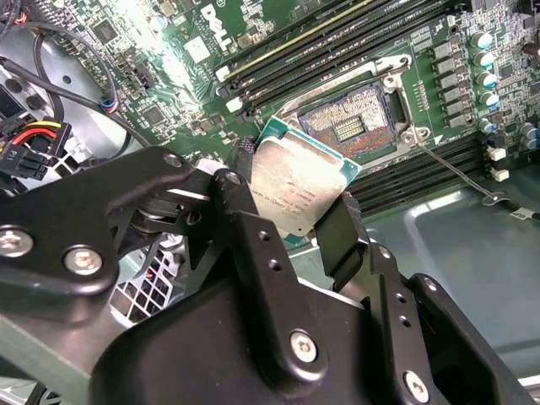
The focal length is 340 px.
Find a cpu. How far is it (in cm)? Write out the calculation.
Pixel: (297, 188)
Edge pixels: (252, 155), (330, 205)
Size in pixels = √((330 - 252)² + (205 - 155)²) = 93 px
Physical size ≈ 4.4 cm
Distance = focal length × physical size / size in pixels = 340 × 4.4 / 93 = 16.1 cm
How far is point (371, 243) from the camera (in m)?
0.128
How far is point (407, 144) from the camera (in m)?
0.246
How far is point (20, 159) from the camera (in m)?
0.167
